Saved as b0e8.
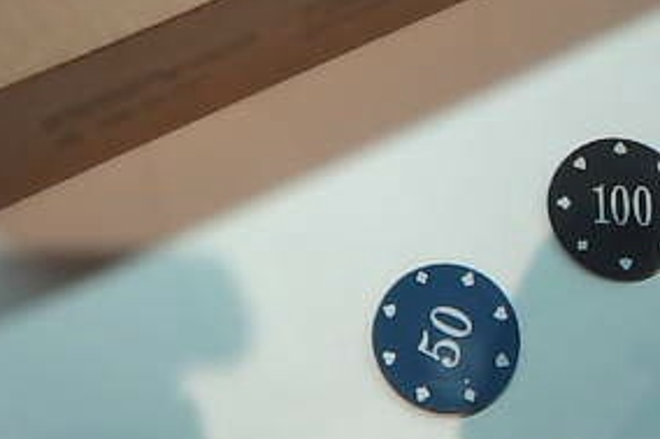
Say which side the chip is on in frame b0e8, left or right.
right

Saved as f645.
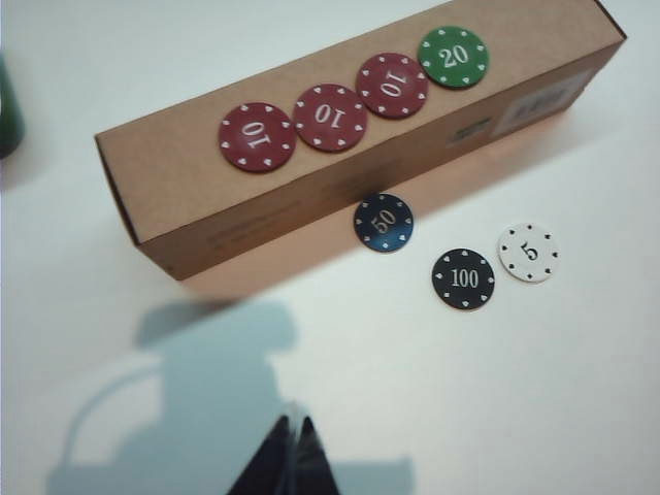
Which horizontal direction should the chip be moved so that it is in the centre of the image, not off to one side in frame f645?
left

